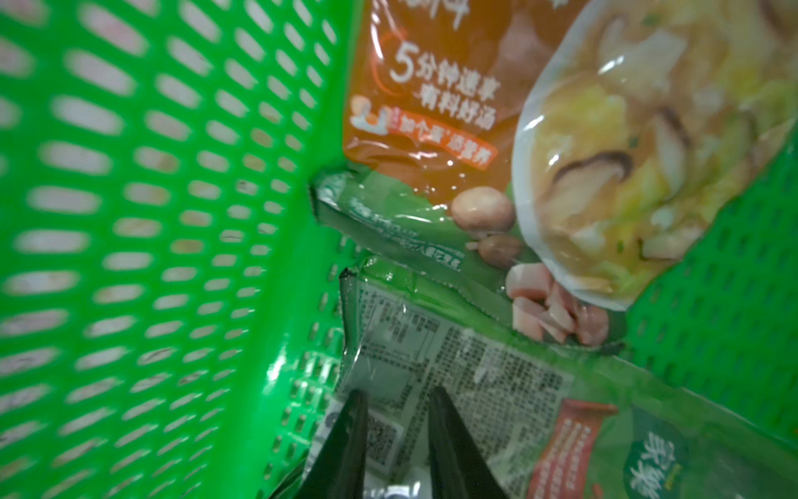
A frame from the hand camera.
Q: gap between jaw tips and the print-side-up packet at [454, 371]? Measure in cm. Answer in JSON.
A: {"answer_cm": 2.3}
